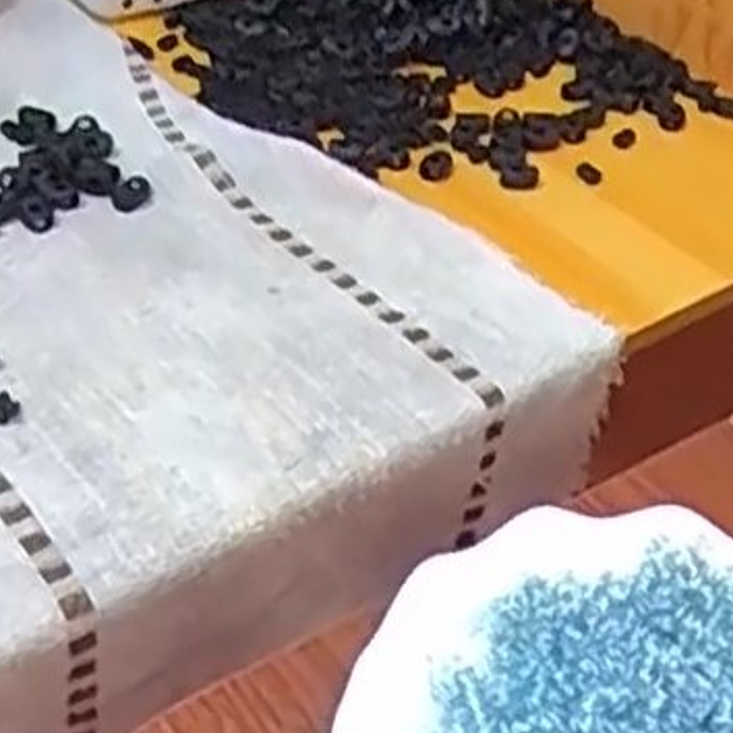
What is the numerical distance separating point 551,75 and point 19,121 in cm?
32.8

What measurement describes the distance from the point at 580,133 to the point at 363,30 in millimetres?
158

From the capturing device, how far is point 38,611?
45.4cm

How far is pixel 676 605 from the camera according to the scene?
15.12 inches

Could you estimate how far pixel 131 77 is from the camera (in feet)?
2.407

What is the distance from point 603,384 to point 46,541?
0.271 meters

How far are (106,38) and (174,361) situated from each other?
1.001 feet

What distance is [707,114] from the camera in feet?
2.500

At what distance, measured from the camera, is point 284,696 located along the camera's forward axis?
406 millimetres

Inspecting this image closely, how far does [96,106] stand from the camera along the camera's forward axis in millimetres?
711

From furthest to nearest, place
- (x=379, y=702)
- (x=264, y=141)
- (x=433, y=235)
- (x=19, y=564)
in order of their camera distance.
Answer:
1. (x=264, y=141)
2. (x=433, y=235)
3. (x=19, y=564)
4. (x=379, y=702)

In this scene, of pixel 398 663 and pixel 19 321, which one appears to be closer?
pixel 398 663

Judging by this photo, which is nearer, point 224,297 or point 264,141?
point 224,297

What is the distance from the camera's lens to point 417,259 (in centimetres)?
61.8

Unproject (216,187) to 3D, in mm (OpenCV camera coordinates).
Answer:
(-79, -94, 656)

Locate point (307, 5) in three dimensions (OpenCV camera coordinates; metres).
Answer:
(-0.039, -0.238, 0.812)

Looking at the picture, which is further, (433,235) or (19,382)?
(433,235)

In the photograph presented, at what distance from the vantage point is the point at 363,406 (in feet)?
1.805

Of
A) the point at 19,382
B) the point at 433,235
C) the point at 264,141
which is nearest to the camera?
the point at 19,382

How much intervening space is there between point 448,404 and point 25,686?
0.685ft

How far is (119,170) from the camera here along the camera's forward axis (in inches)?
26.42

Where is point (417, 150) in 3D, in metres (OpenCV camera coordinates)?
(0.029, -0.123, 0.706)

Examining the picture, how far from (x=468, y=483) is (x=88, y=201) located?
0.823ft
